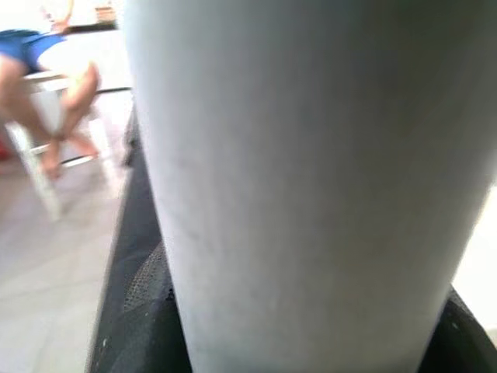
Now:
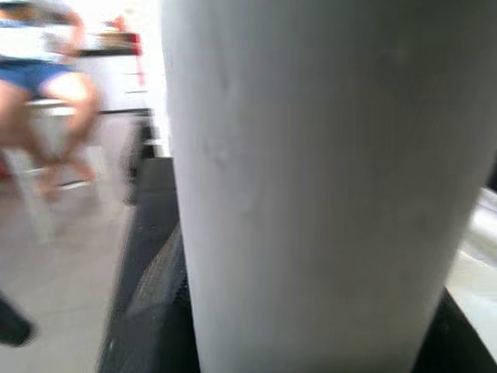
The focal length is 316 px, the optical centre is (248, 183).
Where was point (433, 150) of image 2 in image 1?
out of view
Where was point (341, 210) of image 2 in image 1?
out of view
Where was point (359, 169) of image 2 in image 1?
out of view
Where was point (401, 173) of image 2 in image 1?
out of view
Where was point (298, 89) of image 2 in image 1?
out of view
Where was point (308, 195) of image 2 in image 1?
out of view
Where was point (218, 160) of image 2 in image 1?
moved
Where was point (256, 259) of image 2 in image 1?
out of view
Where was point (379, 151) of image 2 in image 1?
out of view
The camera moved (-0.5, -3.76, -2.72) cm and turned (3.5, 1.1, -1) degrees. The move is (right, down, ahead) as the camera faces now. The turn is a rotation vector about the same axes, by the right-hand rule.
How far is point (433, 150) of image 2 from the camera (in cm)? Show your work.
Same point in image 1: out of view, so can't triangulate
Depth ≈ 4.4 cm
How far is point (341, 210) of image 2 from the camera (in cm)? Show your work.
Same point in image 1: out of view, so can't triangulate
Depth ≈ 4.6 cm
